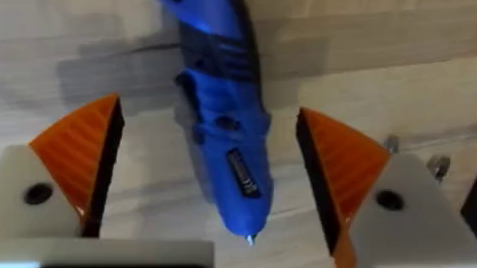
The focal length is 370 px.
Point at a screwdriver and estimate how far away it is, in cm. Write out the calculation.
Position in the image: (222, 106)
Endpoints: (189, 113), (261, 100)
Span in the image = √((261 − 189)² + (113 − 100)²) = 73 px
Actual span ≈ 4.8 cm
Depth = focal length × actual span ÷ span in the image = 370 × 4.8 ÷ 73 = 24.3 cm
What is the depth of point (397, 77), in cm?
31.0
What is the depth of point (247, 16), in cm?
21.6
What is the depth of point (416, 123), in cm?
34.4
